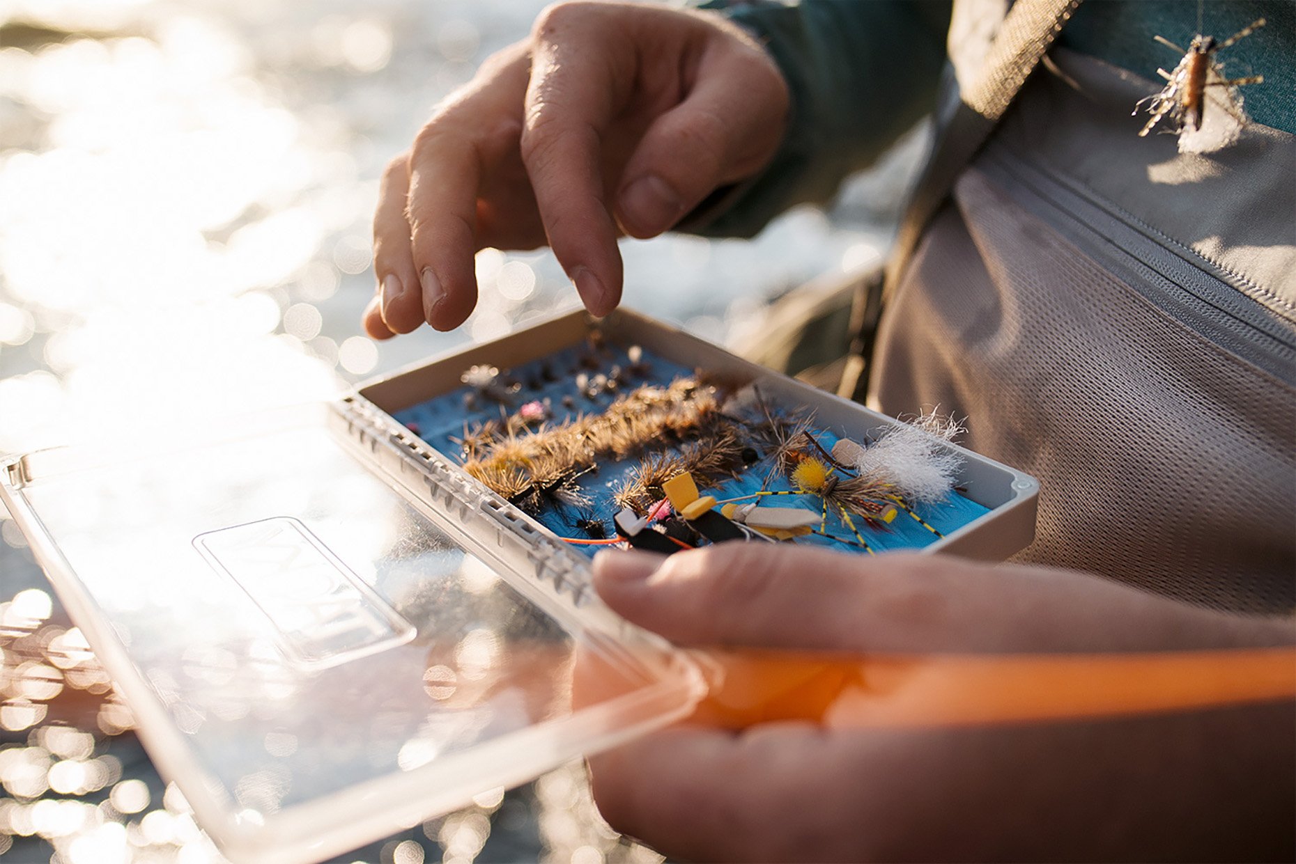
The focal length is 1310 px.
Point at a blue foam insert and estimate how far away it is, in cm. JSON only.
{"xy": [607, 474], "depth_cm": 26.3}
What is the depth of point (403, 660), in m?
0.216
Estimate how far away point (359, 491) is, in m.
0.258
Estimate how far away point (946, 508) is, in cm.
23.7
